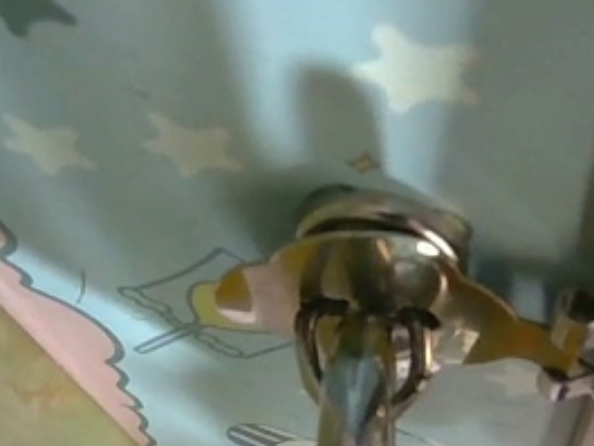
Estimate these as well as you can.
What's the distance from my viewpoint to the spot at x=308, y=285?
7.0 cm
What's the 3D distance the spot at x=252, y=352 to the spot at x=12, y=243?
2.6 cm
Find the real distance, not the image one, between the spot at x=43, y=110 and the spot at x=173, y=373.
4.6 cm
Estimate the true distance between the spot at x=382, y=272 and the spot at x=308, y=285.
0.7 cm
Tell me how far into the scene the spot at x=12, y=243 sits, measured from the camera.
8.3 cm
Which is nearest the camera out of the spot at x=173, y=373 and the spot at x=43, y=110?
the spot at x=43, y=110
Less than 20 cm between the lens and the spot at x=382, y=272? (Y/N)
Y
